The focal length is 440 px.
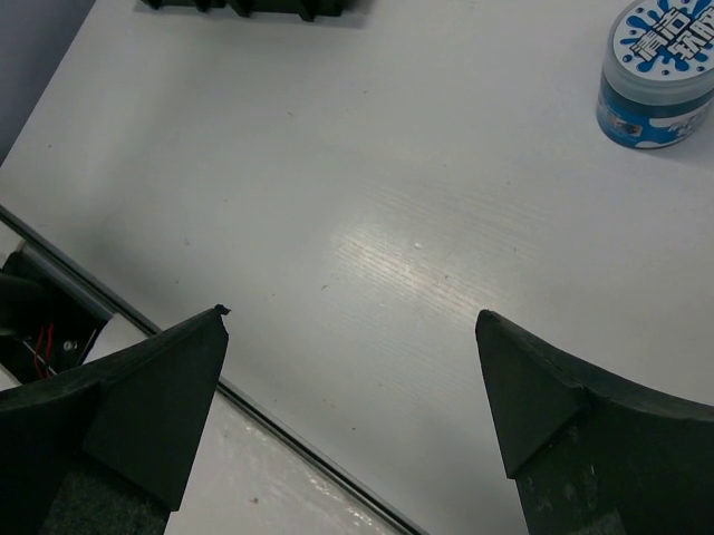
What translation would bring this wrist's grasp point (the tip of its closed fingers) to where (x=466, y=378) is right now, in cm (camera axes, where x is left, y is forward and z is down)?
(-7.4, 14.9, 5.9)

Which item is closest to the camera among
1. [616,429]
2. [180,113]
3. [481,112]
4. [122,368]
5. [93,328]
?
[616,429]

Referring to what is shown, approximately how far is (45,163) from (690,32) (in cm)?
68.1

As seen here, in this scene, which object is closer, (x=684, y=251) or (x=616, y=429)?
(x=616, y=429)

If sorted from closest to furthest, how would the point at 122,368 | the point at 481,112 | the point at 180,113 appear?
the point at 122,368 → the point at 481,112 → the point at 180,113

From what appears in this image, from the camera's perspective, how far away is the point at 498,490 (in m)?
0.273

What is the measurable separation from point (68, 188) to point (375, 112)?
403 millimetres

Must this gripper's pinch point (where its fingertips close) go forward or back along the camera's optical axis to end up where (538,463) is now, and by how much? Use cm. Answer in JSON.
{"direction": "back", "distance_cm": 5.4}

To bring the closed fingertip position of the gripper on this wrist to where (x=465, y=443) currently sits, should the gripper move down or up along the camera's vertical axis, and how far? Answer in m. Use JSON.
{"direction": "down", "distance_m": 0.099}

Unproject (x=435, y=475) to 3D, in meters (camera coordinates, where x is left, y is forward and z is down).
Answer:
(-0.046, 0.290, 0.141)

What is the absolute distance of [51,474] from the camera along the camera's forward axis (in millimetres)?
69

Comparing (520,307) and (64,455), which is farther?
(520,307)

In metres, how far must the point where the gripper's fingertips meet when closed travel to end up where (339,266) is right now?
0.210

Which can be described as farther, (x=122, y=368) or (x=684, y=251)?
(x=684, y=251)

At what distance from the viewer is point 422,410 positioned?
0.304 m

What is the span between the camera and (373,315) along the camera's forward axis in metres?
0.336

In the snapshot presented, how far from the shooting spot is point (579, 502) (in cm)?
7.7

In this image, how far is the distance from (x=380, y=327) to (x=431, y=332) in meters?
0.039

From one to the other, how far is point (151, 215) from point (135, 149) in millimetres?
98

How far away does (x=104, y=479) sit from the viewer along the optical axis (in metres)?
0.082

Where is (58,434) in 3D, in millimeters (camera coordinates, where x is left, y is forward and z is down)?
(50, 70, 27)

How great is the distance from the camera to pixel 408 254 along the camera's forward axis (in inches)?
13.29

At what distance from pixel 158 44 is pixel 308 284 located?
0.396 m

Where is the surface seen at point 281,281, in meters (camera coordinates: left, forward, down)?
(0.073, 0.376, 0.015)

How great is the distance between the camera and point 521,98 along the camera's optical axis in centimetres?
33.5

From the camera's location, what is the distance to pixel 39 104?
609 millimetres

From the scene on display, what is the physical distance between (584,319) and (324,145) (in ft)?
0.841
